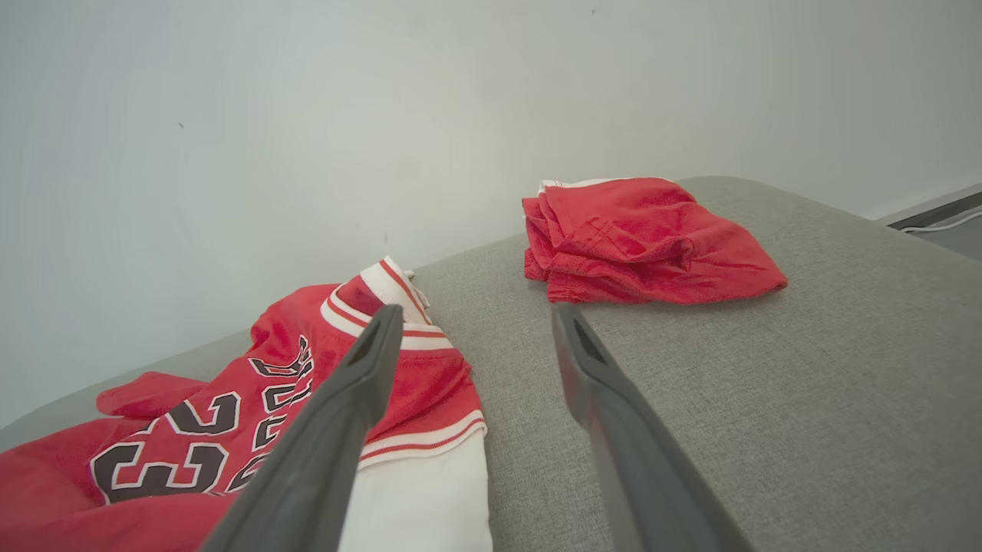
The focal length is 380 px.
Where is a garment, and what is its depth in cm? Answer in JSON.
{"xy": [127, 484], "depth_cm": 20.8}
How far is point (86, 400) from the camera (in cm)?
40.2
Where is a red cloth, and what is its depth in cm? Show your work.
Location: (629, 244)
Edges: (529, 241), (756, 241)
Apparent span = 756 − 529 = 227 px
Real span ≈ 15.0 cm
Distance = focal length × real span ÷ apparent span = 380 × 15.0 ÷ 227 = 25.1 cm
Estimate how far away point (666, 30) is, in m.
0.475
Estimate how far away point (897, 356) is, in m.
0.172
